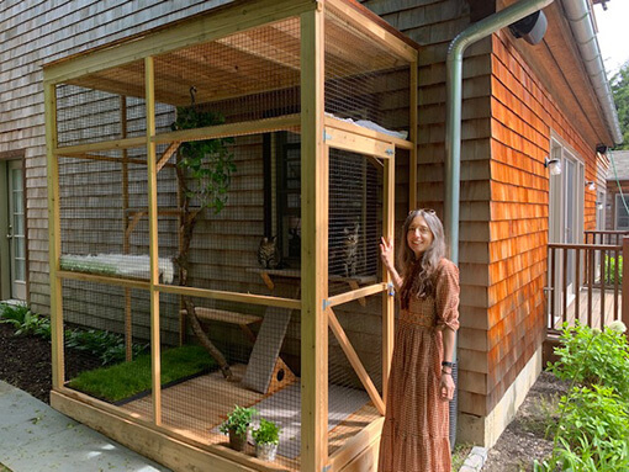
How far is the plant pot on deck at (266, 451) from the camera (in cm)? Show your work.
Edges: (255, 452), (277, 452)
Real size ≈ 11.9 cm
Apparent size = 277 - 255 = 22 px
Focal length ≈ 470 px
Depth = focal length × real size / apparent size = 470 × 11.9 / 22 = 254.2 cm
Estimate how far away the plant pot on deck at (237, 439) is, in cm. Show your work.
Edges: (236, 430), (236, 451)
Real size ≈ 12.0 cm
Apparent size = 451 - 430 = 21 px
Depth = focal length × real size / apparent size = 470 × 12.0 / 21 = 268.6 cm
